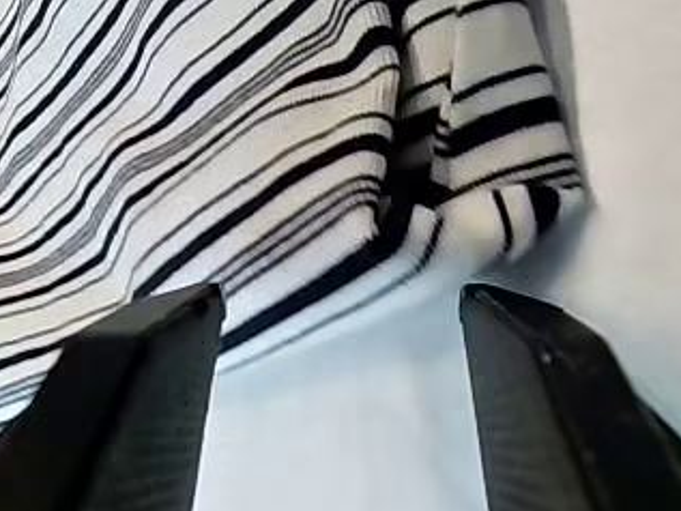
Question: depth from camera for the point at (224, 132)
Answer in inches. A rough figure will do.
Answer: 5 inches

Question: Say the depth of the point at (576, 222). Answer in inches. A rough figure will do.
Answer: 4 inches

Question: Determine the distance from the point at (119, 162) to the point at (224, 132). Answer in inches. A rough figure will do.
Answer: 2 inches

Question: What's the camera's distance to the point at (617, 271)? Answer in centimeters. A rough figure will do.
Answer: 10 centimeters

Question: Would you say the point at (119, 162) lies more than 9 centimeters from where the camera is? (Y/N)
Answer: Y

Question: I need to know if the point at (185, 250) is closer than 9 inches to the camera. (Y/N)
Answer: Y

